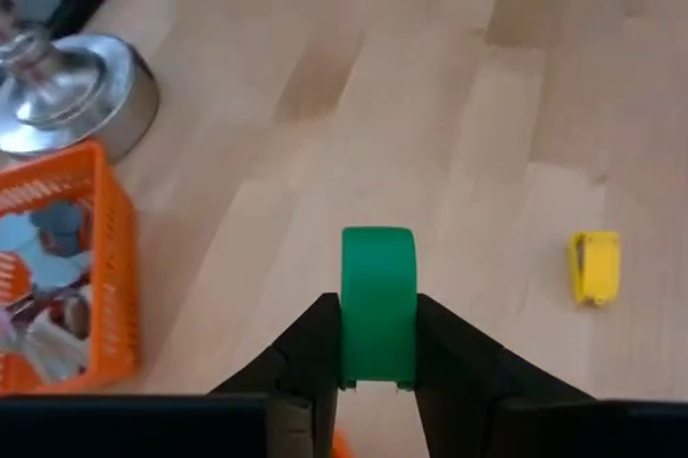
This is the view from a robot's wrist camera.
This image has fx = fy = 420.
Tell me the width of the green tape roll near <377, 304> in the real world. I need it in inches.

Around 0.7 inches across.

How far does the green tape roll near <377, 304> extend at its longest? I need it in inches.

1.4 inches end to end.

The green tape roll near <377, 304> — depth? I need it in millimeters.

Maybe 96 millimeters.

